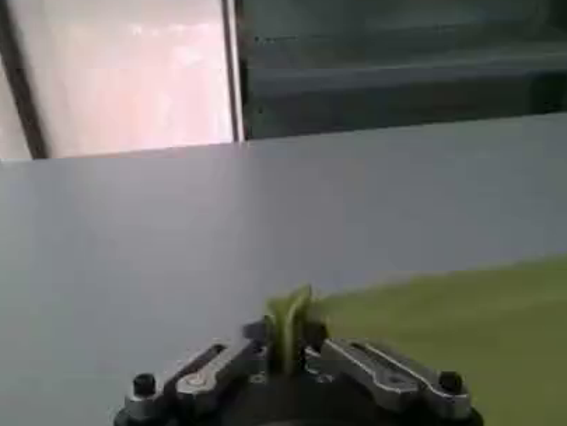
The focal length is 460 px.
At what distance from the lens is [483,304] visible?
24.1 cm

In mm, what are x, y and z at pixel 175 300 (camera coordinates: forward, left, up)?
(249, 59, -48)

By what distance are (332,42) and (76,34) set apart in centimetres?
81.0

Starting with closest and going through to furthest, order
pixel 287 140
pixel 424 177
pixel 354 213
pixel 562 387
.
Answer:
pixel 562 387, pixel 354 213, pixel 424 177, pixel 287 140

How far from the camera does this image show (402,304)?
0.24 metres

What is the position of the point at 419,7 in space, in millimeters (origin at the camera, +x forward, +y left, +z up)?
(1308, -374, 567)

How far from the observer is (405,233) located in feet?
0.99

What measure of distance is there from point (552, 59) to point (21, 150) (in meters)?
1.60

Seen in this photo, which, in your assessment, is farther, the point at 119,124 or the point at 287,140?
the point at 119,124

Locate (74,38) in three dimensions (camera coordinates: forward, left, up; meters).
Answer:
(1.419, 0.659, 0.549)

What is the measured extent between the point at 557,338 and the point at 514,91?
1.40 meters

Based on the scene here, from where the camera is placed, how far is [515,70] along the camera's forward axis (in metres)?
1.03

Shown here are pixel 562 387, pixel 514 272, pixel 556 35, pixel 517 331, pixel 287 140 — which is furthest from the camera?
pixel 556 35

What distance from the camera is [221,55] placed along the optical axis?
4.839ft

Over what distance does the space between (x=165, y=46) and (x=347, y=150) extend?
120.7cm

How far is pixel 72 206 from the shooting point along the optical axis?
13.79 inches

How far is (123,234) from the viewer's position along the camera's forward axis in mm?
312

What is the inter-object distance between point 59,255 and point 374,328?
0.663 ft

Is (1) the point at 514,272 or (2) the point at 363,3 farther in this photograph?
(2) the point at 363,3

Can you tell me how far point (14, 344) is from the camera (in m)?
0.22

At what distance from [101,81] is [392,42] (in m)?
0.92

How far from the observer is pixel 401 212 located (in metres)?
0.33

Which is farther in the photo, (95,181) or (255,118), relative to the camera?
(255,118)
